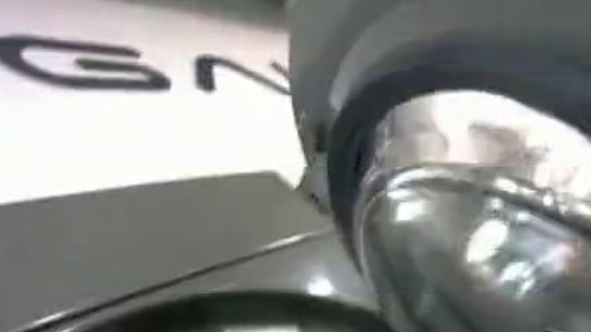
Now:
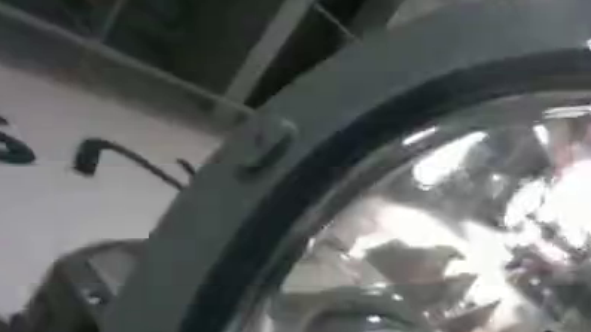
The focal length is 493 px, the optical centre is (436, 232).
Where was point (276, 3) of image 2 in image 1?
out of view
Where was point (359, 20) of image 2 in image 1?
out of view
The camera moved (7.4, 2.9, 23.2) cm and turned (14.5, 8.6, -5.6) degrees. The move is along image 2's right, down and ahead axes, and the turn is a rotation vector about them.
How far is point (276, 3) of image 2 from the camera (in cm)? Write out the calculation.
Match in image 1: out of view, so can't triangulate
Estimated depth: about 420.4 cm
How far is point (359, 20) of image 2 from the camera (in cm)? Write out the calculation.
Match in image 1: out of view, so can't triangulate
Estimated depth: about 549.5 cm
